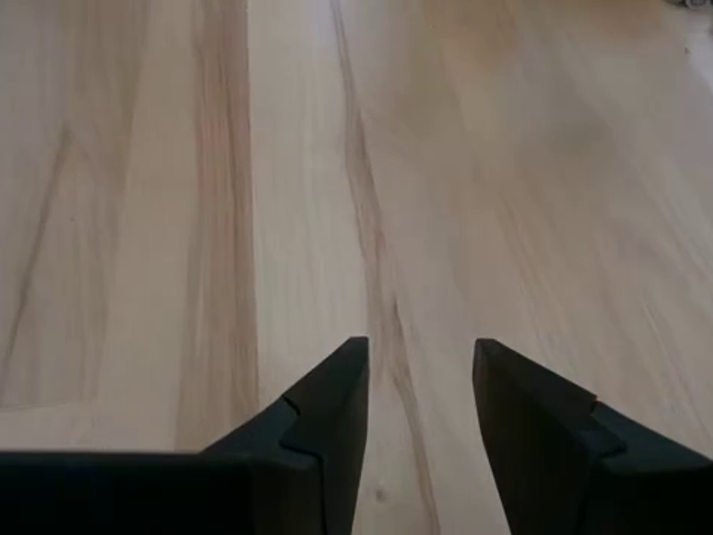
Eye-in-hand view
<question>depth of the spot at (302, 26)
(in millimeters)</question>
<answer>Roughly 228 millimeters from the viewpoint.</answer>
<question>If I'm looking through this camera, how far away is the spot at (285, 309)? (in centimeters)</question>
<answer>It's about 15.4 centimeters away.</answer>
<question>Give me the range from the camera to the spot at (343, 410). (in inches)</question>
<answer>Close to 2.8 inches.</answer>
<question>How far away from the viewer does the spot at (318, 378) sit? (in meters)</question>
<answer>0.082 meters or so.</answer>
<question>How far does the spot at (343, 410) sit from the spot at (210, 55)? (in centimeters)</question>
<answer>Approximately 19.2 centimeters.</answer>
